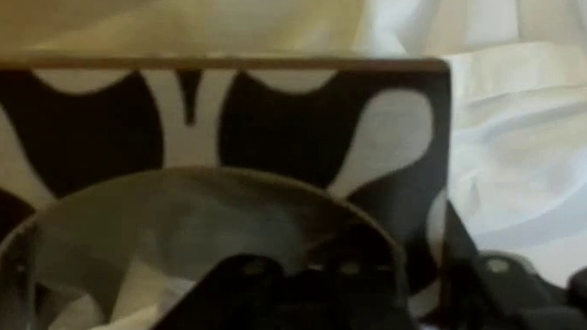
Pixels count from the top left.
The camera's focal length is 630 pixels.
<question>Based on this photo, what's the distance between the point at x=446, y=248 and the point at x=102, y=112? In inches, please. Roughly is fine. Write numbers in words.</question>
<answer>Three inches.</answer>
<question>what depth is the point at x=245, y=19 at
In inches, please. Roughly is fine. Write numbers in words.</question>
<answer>Twelve inches.</answer>
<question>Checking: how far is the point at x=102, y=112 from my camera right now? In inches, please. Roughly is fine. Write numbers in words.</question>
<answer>Five inches.</answer>
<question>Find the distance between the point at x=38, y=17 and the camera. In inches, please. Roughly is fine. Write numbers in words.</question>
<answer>Thirteen inches.</answer>
